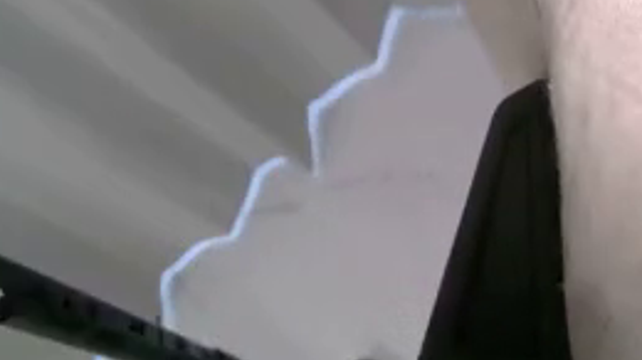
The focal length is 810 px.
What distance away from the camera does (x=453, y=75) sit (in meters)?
1.440

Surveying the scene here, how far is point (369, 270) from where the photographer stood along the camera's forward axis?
135.6 centimetres

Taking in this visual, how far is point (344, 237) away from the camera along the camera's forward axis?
141.1 cm

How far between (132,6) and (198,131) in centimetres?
26.9

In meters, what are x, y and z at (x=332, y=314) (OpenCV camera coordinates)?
(0.025, 0.221, 1.359)

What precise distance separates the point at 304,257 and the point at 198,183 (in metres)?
0.224

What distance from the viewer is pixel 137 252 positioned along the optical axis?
149.1cm

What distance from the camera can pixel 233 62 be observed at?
1.382 meters

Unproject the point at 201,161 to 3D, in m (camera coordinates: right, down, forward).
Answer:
(-0.196, -0.033, 1.451)

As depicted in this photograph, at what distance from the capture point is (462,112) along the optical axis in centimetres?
139.5

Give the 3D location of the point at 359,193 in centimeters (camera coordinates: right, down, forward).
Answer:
(7.3, 2.4, 143.4)

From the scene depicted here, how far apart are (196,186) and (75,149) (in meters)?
0.230

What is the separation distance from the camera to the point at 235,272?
1.501 meters

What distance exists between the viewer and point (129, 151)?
135.5 cm

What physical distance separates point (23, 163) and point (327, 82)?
0.531 m

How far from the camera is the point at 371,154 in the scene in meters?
1.459

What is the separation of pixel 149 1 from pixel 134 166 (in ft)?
0.914
